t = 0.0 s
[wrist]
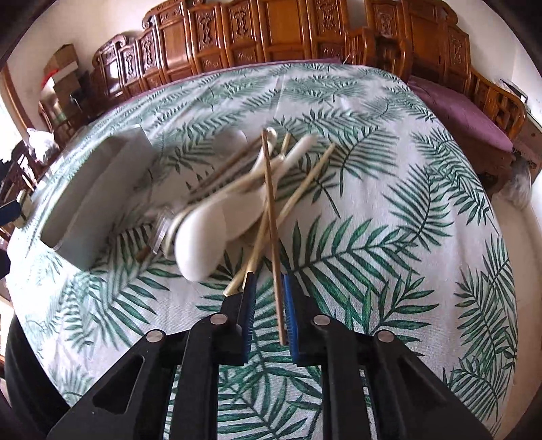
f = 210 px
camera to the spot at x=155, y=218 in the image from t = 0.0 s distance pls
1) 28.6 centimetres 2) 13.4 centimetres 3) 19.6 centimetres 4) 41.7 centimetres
3
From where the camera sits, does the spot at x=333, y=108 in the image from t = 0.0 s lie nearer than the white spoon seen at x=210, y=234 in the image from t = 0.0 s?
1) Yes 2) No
2
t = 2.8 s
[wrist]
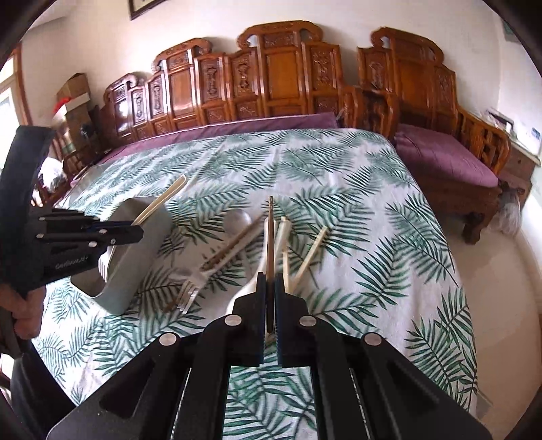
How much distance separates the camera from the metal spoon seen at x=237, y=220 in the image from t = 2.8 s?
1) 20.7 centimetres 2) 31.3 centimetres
2
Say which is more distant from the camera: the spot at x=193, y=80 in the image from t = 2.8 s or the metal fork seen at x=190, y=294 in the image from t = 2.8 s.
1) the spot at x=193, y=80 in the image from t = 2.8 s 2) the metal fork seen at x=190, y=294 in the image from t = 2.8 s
1
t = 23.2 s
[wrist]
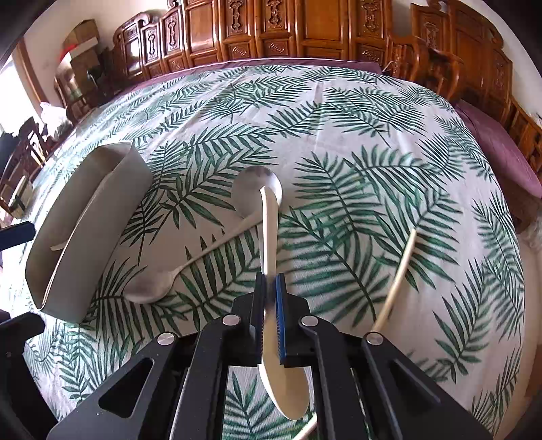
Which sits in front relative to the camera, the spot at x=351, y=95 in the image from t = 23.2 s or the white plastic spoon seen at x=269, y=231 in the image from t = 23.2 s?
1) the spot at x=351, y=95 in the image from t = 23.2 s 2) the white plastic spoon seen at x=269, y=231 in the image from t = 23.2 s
2
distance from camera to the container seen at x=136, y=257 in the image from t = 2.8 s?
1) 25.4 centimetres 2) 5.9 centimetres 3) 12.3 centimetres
1
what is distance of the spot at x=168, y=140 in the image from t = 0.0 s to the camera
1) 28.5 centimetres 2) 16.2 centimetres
1
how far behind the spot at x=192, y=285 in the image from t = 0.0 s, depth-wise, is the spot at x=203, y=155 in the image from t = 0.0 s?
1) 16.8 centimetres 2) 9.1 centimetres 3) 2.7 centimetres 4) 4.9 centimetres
2
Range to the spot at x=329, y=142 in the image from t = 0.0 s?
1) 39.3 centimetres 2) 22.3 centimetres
2
